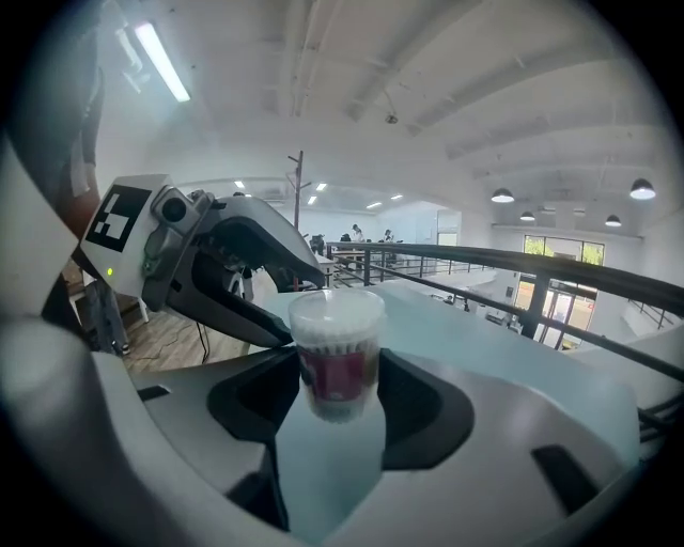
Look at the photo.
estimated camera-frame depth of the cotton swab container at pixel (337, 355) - 0.06 m
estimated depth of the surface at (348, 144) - 2.92 m
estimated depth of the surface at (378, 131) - 2.96 m
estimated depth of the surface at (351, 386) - 0.06 m
